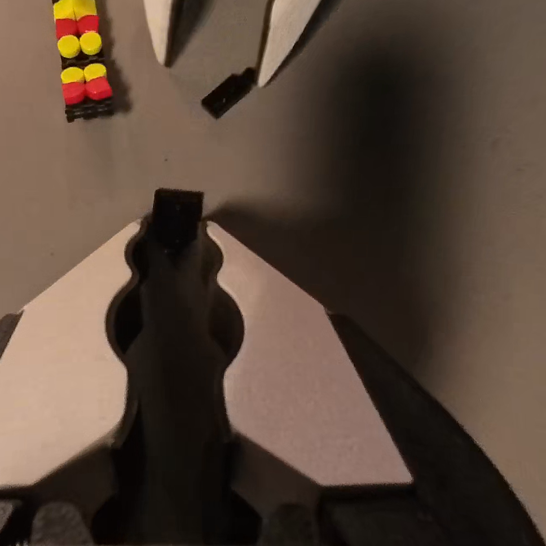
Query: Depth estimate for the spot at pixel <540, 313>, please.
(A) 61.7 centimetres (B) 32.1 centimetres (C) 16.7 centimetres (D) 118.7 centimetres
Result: (C) 16.7 centimetres
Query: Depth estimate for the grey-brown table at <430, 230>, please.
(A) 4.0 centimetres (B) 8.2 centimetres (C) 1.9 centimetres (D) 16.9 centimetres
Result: (D) 16.9 centimetres
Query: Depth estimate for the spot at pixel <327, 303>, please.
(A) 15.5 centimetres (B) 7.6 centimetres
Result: (A) 15.5 centimetres
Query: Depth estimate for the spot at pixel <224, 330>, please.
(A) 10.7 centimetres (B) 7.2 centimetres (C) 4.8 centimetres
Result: (A) 10.7 centimetres
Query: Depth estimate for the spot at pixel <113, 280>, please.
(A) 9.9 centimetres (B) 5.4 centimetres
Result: (A) 9.9 centimetres
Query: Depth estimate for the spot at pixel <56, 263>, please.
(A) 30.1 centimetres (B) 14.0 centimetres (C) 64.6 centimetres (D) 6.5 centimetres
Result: (B) 14.0 centimetres
